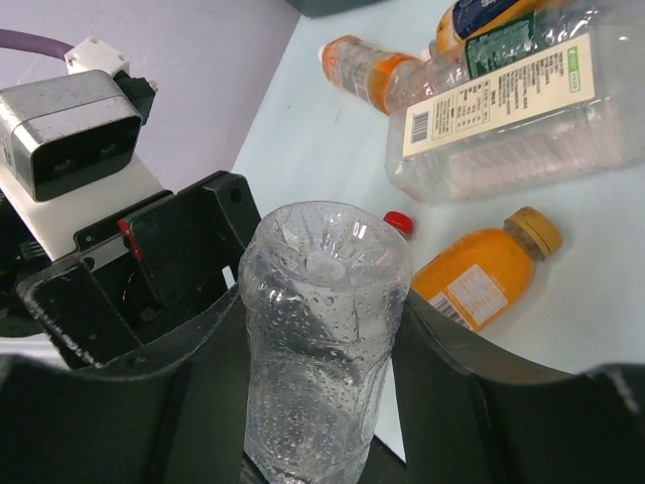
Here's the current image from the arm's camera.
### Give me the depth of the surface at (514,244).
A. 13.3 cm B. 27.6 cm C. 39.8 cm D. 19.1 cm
B.

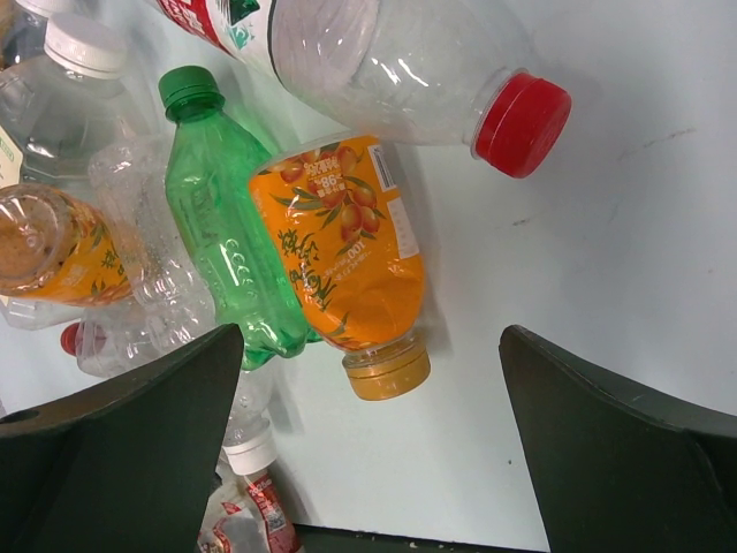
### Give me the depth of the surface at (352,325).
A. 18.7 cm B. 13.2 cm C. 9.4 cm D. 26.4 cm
A.

